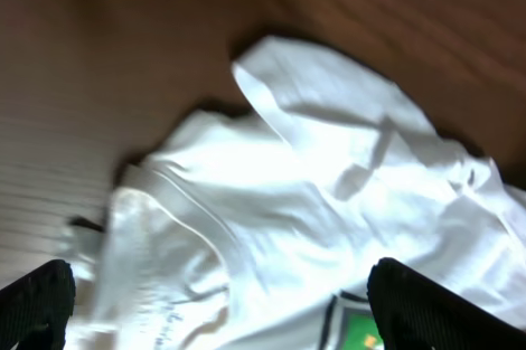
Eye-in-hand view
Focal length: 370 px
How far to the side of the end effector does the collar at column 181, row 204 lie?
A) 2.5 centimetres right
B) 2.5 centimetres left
B

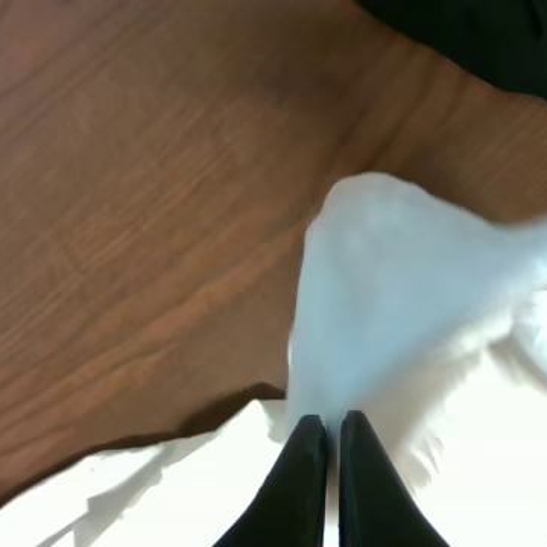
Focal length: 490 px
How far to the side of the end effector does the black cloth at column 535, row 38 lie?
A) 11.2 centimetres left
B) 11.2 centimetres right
B

